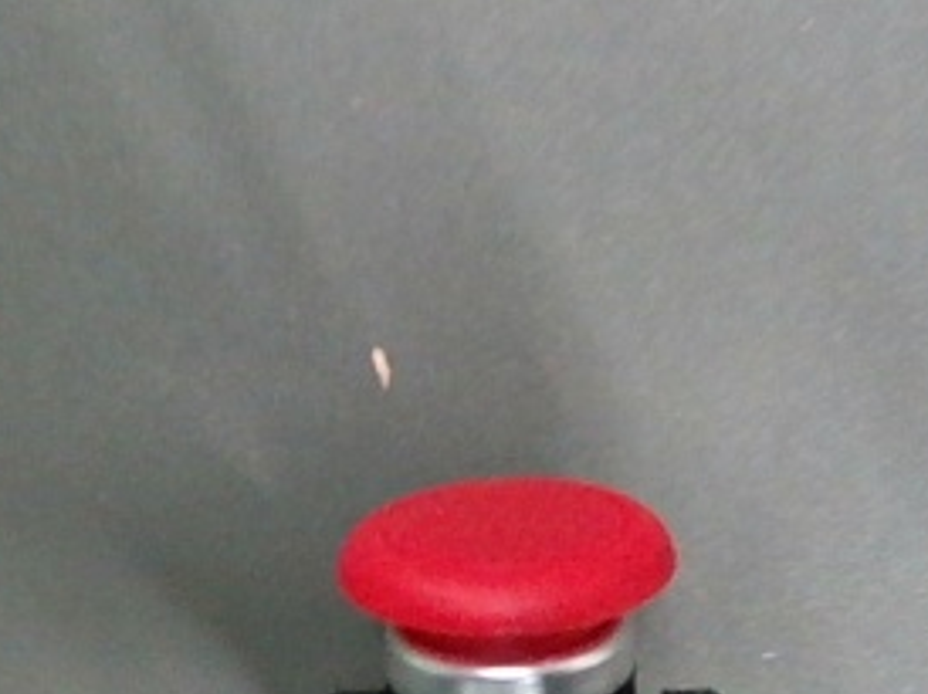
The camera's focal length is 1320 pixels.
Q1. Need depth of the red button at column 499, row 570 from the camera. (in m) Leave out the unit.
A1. 0.144

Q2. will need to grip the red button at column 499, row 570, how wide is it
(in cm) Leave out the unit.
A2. 3.7

